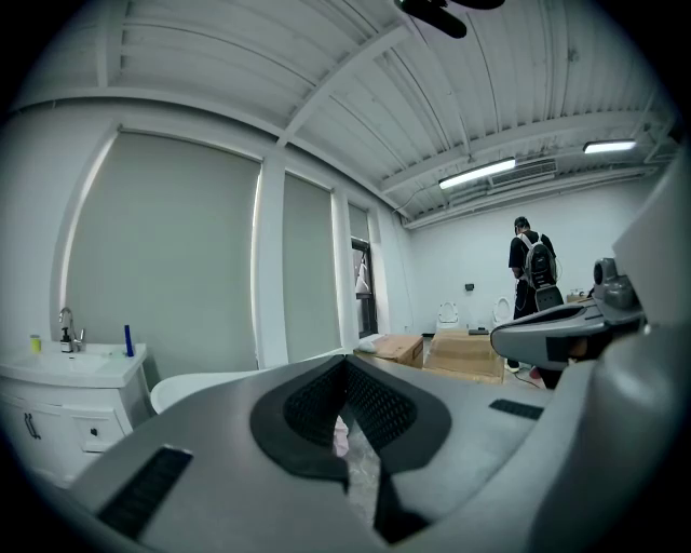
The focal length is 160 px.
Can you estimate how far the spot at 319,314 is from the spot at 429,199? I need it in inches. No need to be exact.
120 inches
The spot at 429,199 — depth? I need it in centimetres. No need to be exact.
290 centimetres
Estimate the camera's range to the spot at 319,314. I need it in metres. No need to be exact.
1.76 metres
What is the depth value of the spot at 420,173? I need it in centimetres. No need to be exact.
197 centimetres
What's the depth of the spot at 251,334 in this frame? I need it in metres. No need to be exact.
1.22 metres
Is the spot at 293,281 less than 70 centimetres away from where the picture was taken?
no
